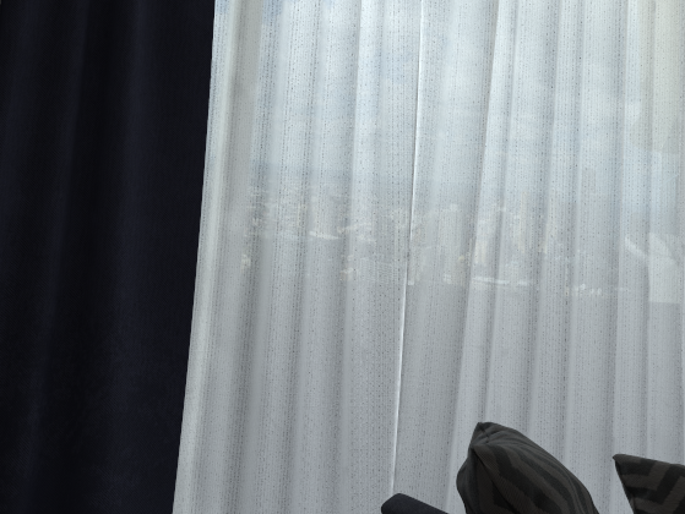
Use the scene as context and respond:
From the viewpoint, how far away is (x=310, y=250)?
2.94 meters

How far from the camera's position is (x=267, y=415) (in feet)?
9.53

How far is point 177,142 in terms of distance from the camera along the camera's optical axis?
2749 mm

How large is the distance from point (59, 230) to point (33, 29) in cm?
48

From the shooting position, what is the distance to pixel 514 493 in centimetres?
189

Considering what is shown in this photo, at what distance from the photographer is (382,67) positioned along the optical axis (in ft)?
9.81

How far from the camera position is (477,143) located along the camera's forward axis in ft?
9.97

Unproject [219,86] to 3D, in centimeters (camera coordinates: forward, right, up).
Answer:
(284, -32, 45)

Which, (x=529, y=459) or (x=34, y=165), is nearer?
(x=529, y=459)

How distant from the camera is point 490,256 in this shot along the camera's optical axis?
122 inches

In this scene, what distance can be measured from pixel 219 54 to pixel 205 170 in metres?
0.31

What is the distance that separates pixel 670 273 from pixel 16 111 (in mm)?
1956

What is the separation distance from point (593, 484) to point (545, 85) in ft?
3.86

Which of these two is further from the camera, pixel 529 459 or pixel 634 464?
pixel 634 464

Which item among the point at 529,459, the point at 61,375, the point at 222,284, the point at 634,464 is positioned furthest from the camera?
the point at 222,284

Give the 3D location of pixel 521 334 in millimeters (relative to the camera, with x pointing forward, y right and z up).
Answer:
(3120, 515, -223)

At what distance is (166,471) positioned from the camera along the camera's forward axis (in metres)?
2.74

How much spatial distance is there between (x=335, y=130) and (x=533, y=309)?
0.77 meters

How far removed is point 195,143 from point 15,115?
0.43 m

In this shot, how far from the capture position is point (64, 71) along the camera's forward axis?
8.62ft

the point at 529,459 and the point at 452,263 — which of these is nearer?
the point at 529,459

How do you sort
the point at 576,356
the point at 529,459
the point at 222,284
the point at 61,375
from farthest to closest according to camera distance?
the point at 576,356 → the point at 222,284 → the point at 61,375 → the point at 529,459

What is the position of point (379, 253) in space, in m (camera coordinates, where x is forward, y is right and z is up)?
(2.98, 0.10, 0.01)
